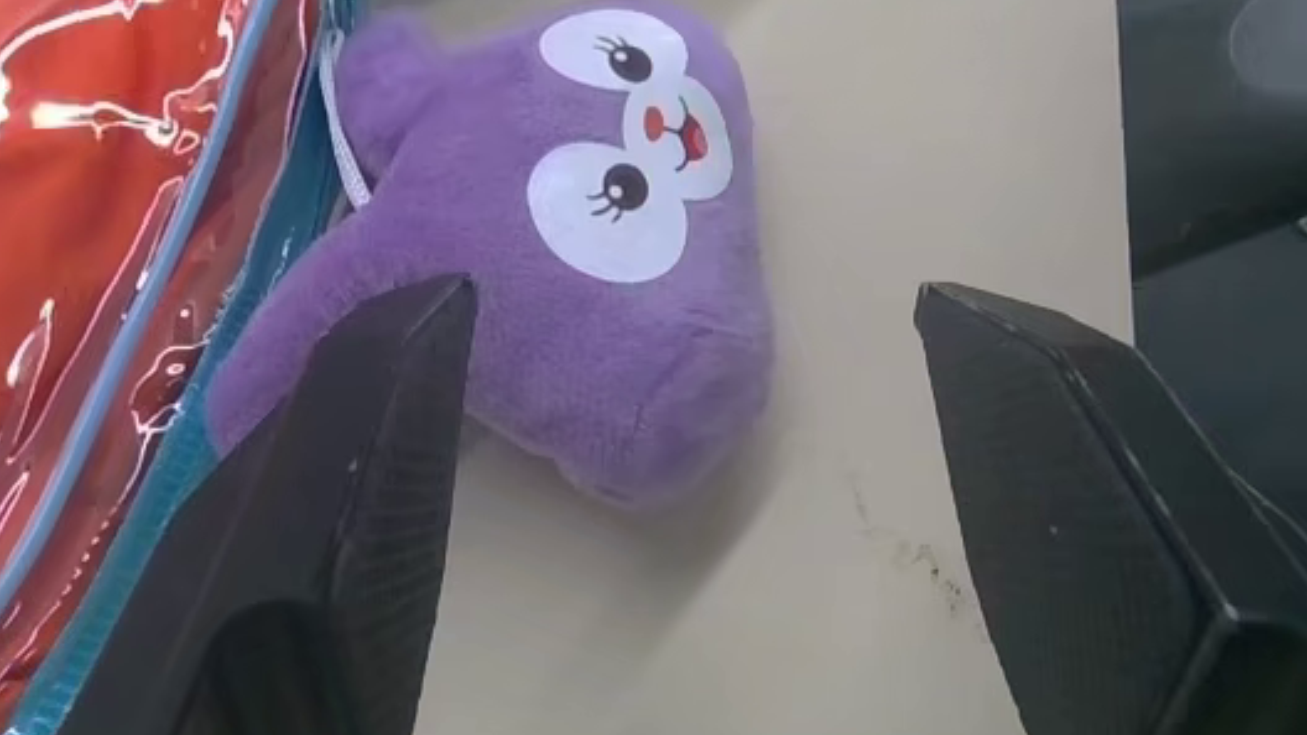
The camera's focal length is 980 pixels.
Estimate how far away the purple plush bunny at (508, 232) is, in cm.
16.9
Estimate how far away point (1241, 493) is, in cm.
6.4
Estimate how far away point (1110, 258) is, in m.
0.191
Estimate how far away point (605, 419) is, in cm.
14.9
